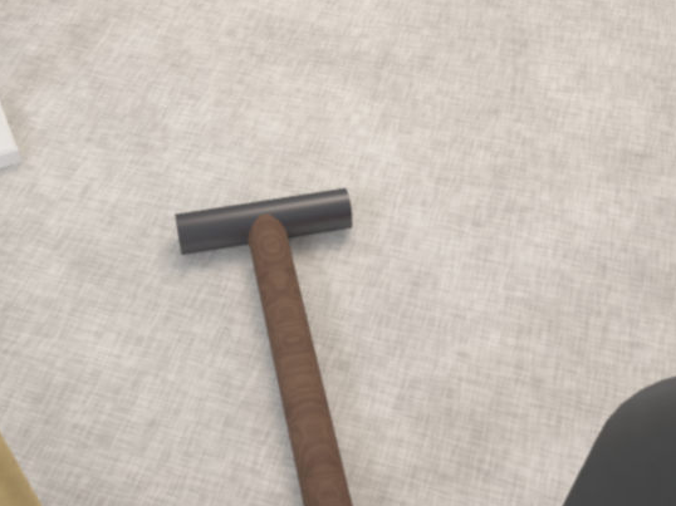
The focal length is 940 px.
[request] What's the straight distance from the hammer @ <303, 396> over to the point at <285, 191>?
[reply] Around 176 millimeters
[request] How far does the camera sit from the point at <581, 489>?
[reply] Around 259 millimeters
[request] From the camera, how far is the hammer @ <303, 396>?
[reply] Around 506 millimeters
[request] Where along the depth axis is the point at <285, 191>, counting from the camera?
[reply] Around 635 millimeters
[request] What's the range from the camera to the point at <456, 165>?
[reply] Around 653 millimeters
